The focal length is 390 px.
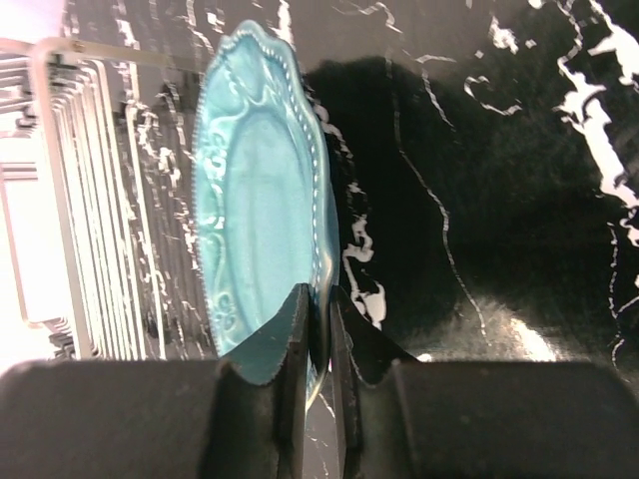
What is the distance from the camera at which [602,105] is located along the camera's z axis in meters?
0.12

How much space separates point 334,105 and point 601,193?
0.12 m

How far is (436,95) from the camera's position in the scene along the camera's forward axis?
0.16 metres

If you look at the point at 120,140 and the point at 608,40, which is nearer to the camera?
the point at 608,40

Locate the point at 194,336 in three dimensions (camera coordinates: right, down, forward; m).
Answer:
(-0.121, 0.087, 0.365)

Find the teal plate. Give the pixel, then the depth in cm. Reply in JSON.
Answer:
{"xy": [261, 200], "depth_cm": 22.0}

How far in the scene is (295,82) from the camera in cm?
14.7

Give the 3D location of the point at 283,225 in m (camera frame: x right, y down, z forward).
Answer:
(-0.021, -0.010, 0.205)

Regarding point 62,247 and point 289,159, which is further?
point 62,247

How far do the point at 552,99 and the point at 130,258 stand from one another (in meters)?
0.47

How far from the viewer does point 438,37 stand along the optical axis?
152 mm

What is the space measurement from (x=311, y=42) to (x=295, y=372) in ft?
0.58

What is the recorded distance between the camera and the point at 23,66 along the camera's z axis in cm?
31.7

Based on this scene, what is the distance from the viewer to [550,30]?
0.410 ft

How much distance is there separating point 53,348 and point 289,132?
1.762 feet

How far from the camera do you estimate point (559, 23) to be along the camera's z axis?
0.12 meters

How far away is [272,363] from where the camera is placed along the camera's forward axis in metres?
0.08

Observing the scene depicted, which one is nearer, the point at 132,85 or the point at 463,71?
the point at 463,71
